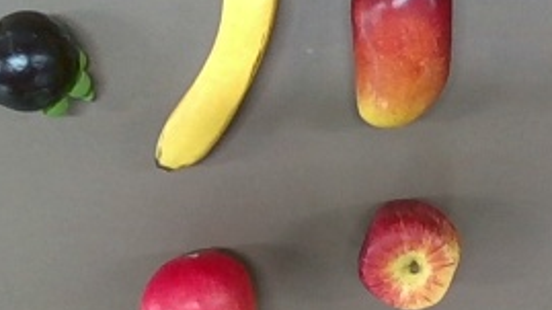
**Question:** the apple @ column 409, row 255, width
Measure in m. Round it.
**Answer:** That'd be about 0.06 metres.

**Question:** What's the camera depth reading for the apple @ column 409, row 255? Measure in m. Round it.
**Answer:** It's about 0.52 metres away.

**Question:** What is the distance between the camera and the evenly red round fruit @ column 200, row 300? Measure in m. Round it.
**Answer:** Somewhere near 0.52 metres.

